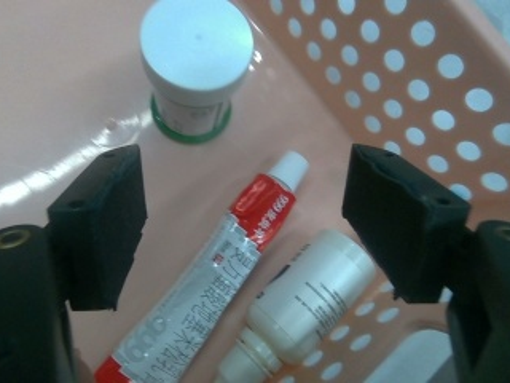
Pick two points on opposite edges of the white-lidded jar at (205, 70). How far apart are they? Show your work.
Real size: about 3.5 cm
Opposite edges: (145, 70), (247, 70)
Size in the image = 247 - 145 = 102 px
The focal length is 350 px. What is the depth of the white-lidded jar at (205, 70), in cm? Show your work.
Depth = focal length * real size / size in the image = 350 * 3.5 / 102 = 12.0 cm
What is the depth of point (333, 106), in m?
0.176
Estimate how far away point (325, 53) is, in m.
0.160
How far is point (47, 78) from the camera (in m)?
0.165
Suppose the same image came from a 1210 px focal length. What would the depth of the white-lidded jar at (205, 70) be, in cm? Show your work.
Depth = focal length * real size / size in the image = 1210 * 3.5 / 102 = 41.5 cm
